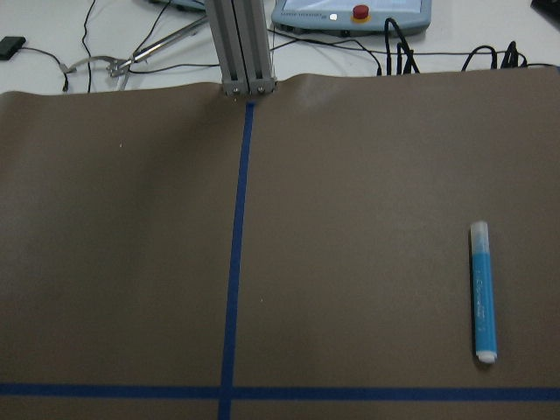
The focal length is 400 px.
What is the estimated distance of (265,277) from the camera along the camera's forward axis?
1.321 feet

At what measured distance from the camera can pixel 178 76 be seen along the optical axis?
81.0cm

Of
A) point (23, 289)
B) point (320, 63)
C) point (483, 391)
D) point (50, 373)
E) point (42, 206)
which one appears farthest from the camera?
point (320, 63)

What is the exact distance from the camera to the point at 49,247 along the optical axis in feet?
1.48

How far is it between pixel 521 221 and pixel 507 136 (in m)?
0.13

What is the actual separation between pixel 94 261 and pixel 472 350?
381 mm

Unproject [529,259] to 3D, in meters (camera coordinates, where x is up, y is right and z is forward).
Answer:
(-0.049, 0.240, 0.388)

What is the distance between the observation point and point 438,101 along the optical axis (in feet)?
1.76

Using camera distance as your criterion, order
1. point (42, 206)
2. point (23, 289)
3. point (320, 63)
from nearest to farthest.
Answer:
point (23, 289) < point (42, 206) < point (320, 63)

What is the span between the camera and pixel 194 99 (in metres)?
0.58

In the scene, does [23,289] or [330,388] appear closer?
[330,388]

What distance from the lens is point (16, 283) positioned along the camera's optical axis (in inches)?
16.79

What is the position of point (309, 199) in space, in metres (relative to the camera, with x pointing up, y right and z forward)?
(0.010, 0.033, 0.457)

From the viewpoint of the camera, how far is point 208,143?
527 mm

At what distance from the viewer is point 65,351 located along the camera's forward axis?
0.38m

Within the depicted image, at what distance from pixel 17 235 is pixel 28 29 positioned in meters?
0.79

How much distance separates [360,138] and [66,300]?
0.38 metres

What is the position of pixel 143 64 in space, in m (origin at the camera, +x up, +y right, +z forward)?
(0.304, -0.287, 0.850)

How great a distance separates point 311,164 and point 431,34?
513 millimetres

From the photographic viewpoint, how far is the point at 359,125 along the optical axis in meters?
0.52

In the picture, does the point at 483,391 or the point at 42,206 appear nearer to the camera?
the point at 483,391

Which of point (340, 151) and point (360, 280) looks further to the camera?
point (340, 151)

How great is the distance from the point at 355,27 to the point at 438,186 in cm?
48.5
